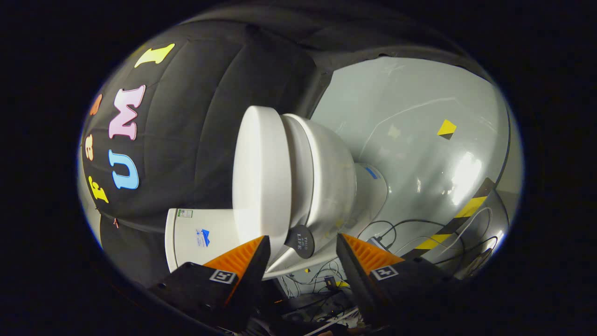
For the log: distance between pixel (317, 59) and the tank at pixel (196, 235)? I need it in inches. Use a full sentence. As the crow flies, pixel (317, 59) to the tank at pixel (196, 235) is 45in.
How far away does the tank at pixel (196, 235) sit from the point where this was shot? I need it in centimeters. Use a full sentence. Measured from the camera, the tank at pixel (196, 235) is 36cm away.
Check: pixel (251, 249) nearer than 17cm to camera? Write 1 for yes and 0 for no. 1
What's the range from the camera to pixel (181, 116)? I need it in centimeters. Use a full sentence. The estimated depth of pixel (181, 116) from the camera is 53cm.
